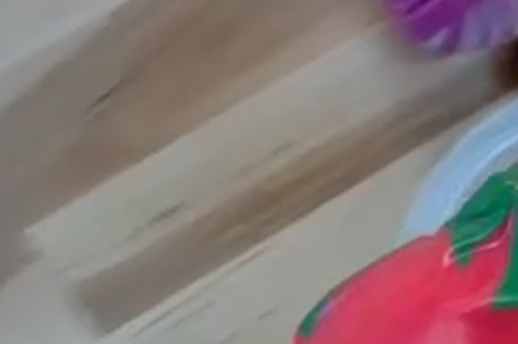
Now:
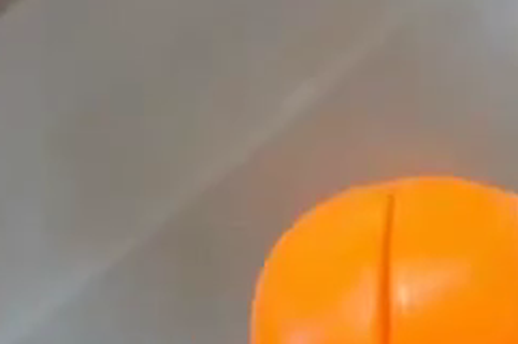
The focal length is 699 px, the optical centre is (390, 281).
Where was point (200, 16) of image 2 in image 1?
out of view
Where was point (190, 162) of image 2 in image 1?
out of view
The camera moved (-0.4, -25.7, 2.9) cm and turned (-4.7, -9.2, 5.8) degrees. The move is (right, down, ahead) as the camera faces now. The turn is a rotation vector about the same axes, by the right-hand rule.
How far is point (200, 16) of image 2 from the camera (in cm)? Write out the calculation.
In image 1: out of view, so can't triangulate
Depth by eye ~ 12.0 cm
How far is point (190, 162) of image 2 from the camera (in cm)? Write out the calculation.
In image 1: out of view, so can't triangulate
Depth by eye ~ 12.8 cm
